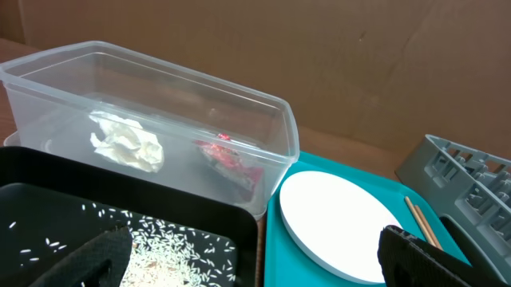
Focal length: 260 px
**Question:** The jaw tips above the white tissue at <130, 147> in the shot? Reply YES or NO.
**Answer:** NO.

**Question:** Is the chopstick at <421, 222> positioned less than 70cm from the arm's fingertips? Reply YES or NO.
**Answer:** YES.

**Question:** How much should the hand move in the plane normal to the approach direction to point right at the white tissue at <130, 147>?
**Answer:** The gripper should go 13.3cm left and 5.1cm down.

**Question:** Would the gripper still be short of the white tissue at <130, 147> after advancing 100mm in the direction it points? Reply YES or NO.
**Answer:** YES.

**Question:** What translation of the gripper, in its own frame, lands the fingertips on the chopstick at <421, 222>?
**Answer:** It's 27.5cm right, 23.4cm down and 25.7cm forward.

